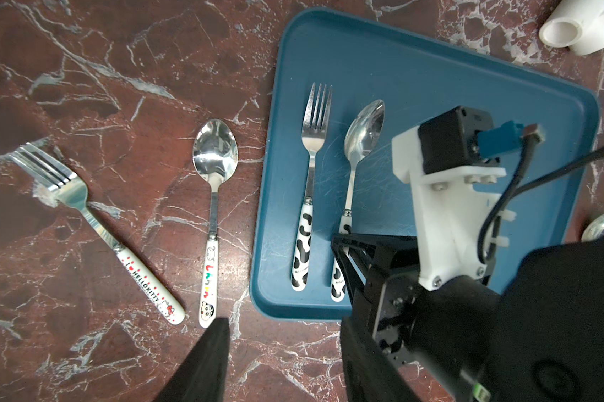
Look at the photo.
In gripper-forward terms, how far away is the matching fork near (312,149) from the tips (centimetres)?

15 cm.

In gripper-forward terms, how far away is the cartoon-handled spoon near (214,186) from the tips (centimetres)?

13 cm.

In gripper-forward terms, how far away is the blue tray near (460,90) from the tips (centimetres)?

20 cm.

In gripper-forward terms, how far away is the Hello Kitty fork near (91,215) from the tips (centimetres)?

10 cm.

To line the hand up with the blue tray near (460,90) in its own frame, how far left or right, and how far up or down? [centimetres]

Right: 18 cm, up: 6 cm.

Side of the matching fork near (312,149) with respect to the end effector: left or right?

Right.

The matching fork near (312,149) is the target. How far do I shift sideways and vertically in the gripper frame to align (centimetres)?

Right: 3 cm, up: 2 cm.

